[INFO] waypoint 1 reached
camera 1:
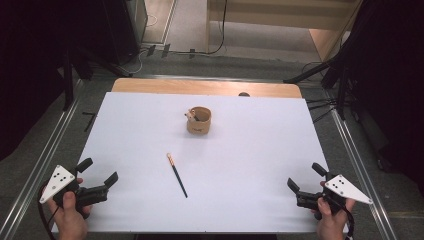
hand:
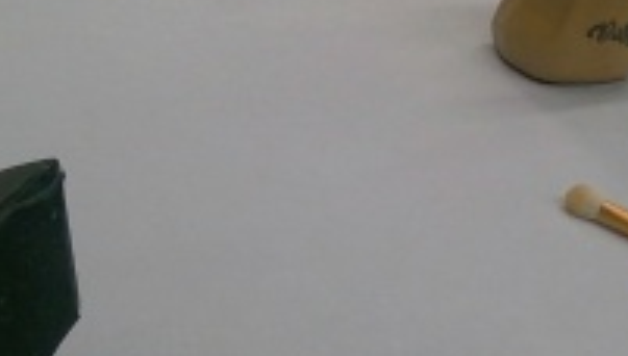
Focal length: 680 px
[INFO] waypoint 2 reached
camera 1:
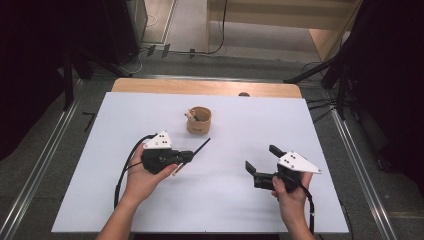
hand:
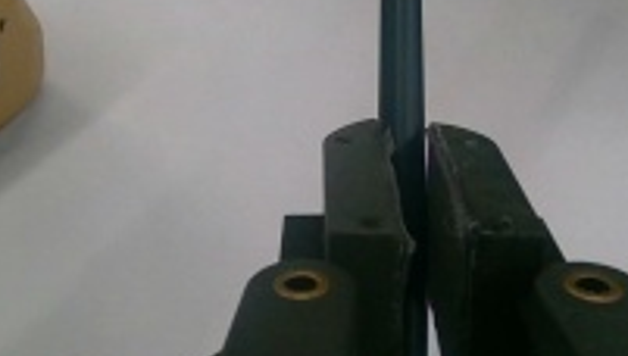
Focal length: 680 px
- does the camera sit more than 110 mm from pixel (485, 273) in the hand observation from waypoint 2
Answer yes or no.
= No.
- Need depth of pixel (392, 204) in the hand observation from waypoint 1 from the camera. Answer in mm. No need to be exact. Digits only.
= 257
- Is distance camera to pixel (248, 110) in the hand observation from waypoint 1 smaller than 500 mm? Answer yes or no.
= Yes.
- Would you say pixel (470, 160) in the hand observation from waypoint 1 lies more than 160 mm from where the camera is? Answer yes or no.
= Yes.
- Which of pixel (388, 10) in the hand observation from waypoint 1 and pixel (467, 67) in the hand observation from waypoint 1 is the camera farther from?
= pixel (388, 10) in the hand observation from waypoint 1
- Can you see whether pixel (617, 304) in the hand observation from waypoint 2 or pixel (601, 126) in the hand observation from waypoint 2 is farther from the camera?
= pixel (601, 126) in the hand observation from waypoint 2
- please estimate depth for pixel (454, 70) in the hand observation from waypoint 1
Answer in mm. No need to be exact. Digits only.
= 362
